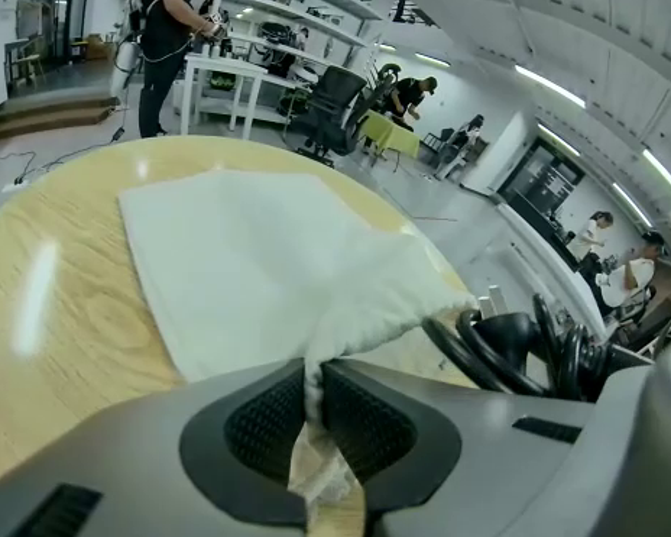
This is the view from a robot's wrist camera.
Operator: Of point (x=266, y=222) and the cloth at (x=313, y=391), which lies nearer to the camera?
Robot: cloth at (x=313, y=391)
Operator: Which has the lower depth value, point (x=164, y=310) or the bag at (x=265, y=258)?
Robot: point (x=164, y=310)
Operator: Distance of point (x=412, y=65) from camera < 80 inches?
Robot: No.
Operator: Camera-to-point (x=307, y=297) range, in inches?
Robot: 7
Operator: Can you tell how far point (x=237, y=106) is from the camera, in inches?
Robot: 79
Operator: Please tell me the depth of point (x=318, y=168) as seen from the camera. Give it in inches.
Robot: 15
